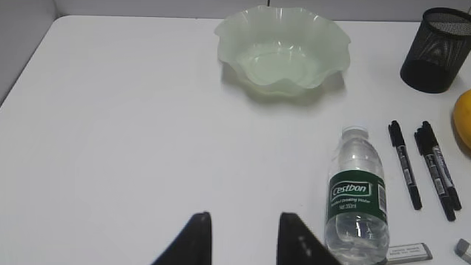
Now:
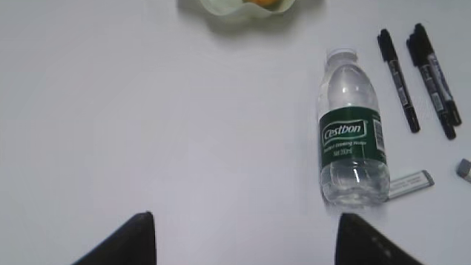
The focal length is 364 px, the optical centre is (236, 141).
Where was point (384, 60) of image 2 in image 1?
[393, 145]
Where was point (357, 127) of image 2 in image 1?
[363, 187]
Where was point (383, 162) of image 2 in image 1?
[384, 221]
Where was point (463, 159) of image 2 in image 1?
[461, 239]
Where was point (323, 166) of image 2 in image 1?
[328, 219]
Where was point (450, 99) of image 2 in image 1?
[451, 185]
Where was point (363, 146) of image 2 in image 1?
[366, 204]
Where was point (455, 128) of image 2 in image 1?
[455, 211]
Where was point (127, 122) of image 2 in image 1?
[159, 157]
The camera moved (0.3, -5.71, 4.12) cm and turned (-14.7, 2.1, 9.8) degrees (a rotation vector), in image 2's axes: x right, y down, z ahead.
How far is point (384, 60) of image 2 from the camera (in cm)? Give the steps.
Same point in image 1: (393, 145)
Lens distortion: small
Without the rotation = (393, 145) rotated by (14.7, -2.1, -9.8) degrees = (374, 24)
Disparity in y = 24 - 60 = -36 px
Pixels from centre = 24 - 141 = -117 px
Depth = (focal length * move down - pixels from centre * move ahead) / disparity = (364 * (-5.71) - (-117) * 4.12) / (-36) = (-2078.44 - (-482.04)) / (-36) = -1596.4 / (-36) = 44.3 cm
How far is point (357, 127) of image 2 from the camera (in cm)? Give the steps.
Same point in image 1: (363, 187)
Lens distortion: small
Without the rotation = (363, 187) rotated by (14.7, -2.1, -9.8) degrees = (347, 72)
Disparity in y = 72 - 127 = -55 px
Pixels from centre = 72 - 141 = -69 px
Depth = (focal length * move down - pixels from centre * move ahead) / disparity = (364 * (-5.71) - (-69) * 4.12) / (-55) = (-2078.44 - (-284.28)) / (-55) = -1794.16 / (-55) = 32.6 cm
